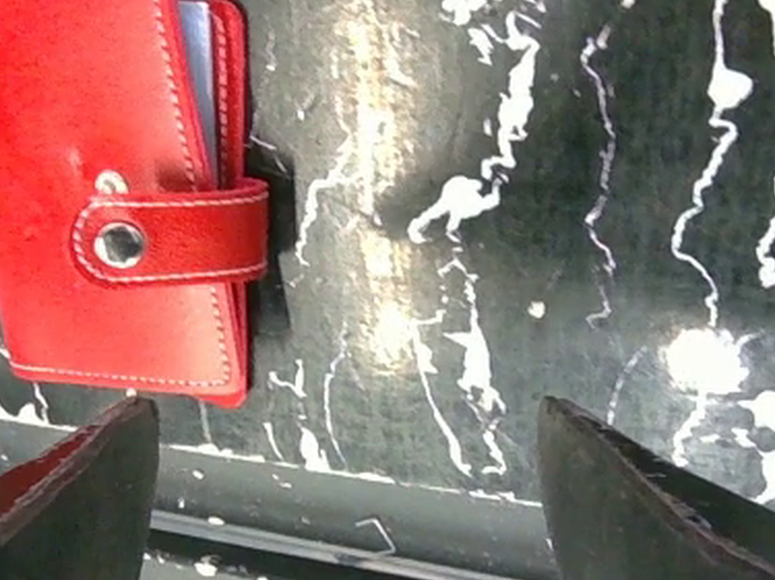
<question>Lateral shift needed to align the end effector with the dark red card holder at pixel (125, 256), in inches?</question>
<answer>1.9 in left</answer>
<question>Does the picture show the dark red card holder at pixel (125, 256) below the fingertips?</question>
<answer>no</answer>
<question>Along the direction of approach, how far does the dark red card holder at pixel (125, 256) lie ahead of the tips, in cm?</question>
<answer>4.3 cm</answer>
